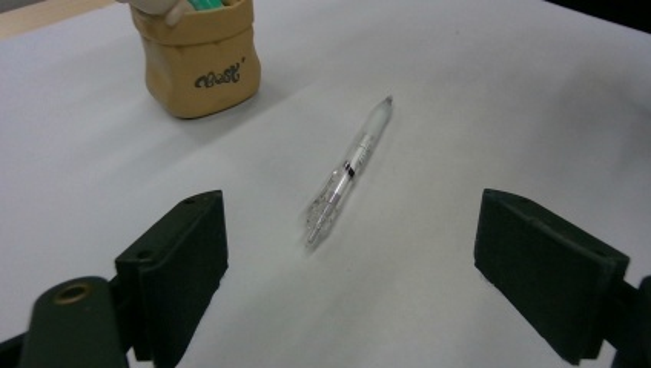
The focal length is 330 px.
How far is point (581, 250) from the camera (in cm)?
6.7
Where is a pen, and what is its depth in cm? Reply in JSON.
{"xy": [326, 204], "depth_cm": 20.4}
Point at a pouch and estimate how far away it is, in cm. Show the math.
Location: (201, 62)
Edge pixels: (145, 65), (255, 51)
Span in pixels = sqrt((255 - 145)**2 + (65 - 51)**2) = 111 px
True span ~ 7.5 cm
Depth = focal length * true span / span in pixels = 330 * 7.5 / 111 = 22.3 cm
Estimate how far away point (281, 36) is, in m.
0.329
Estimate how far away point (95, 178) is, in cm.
21.1
